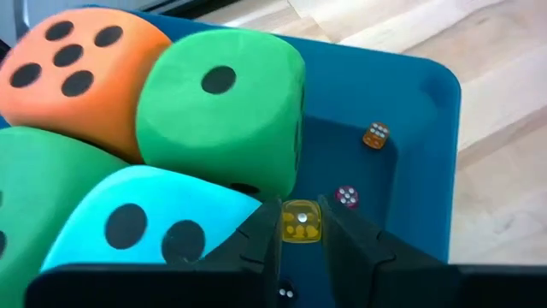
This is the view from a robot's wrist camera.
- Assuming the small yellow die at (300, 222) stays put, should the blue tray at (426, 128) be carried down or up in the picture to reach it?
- Down
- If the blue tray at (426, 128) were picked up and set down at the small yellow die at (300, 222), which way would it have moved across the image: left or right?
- Left
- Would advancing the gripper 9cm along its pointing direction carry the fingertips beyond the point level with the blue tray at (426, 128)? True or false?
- True
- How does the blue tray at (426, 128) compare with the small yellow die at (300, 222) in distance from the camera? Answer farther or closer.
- Farther
